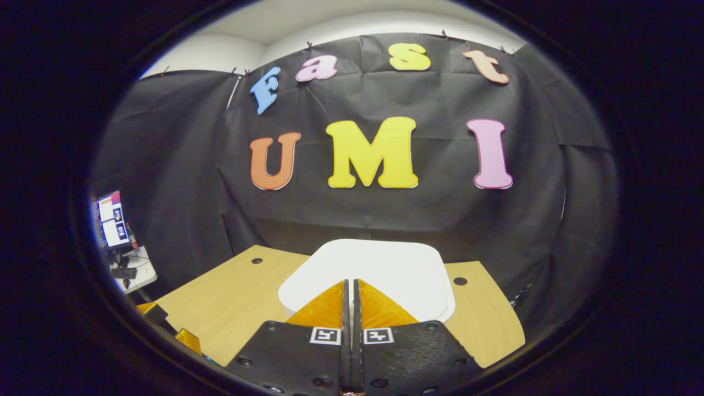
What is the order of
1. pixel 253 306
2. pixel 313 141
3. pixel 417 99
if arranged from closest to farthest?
1. pixel 253 306
2. pixel 417 99
3. pixel 313 141

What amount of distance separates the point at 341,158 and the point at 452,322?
758 mm

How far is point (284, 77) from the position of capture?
0.676m

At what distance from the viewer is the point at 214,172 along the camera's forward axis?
79.9cm

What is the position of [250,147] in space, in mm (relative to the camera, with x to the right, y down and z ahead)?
(-561, -343, 786)

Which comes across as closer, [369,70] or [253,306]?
[253,306]

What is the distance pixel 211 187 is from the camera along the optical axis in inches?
31.30

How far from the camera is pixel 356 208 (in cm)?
69.9

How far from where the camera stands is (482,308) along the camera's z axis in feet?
1.128

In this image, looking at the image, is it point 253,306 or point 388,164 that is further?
point 388,164

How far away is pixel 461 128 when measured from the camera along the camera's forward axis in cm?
51.7

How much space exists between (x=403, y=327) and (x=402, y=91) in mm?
792

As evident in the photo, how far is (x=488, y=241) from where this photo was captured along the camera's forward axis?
565 mm

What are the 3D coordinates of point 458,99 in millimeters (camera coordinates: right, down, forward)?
(415, -471, 492)

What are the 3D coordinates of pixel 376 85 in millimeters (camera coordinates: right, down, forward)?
(93, -569, 585)

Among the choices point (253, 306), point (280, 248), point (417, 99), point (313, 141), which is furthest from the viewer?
point (280, 248)

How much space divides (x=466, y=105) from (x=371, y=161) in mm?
485

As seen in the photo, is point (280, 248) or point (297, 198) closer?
point (297, 198)

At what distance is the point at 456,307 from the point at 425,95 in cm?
87.4

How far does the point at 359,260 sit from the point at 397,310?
18.7cm

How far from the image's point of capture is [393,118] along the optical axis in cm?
59.4

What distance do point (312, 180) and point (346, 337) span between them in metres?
0.707

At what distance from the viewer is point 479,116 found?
47.0 cm
